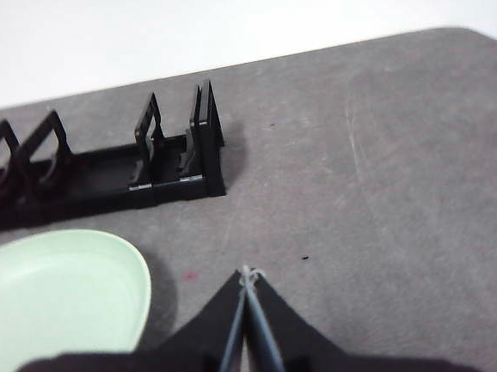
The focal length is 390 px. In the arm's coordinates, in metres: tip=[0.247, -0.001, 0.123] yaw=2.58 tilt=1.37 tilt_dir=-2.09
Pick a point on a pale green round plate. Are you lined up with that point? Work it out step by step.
Pale green round plate: at (57, 292)
Going straight down, the gripper lands: below the image
Offset right in the image: about -0.172 m
Offset up in the image: about 0.122 m
Image right, in the arm's axes = (cos(yaw), sin(yaw)) = (cos(2.58), sin(2.58)) = (-0.846, 0.533)
Image up, in the arm's axes = (-sin(yaw), cos(yaw)) = (-0.533, -0.846)
Move = offset right * image right + offset up * image up = -0.172 * (-0.846, 0.533) + 0.122 * (-0.533, -0.846) = (0.080, -0.195) m
Target = tip + move = (0.247, -0.001) + (0.080, -0.195) = (0.327, -0.196) m
Distance to move = sqrt(0.080^2 + (-0.195)^2) = 0.211 m
Lined up (within 0.02 m)? 0.211 >= 0.02, so no
